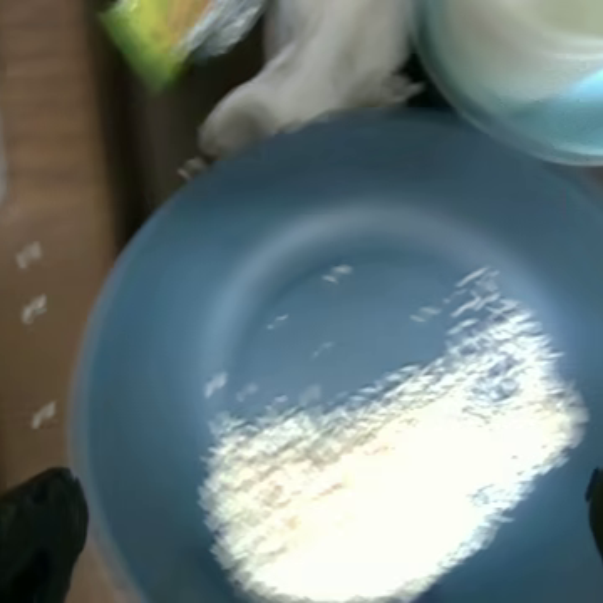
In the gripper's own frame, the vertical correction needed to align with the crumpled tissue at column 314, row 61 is 2.6 inches up.
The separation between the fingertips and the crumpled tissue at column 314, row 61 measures 5.3 inches.
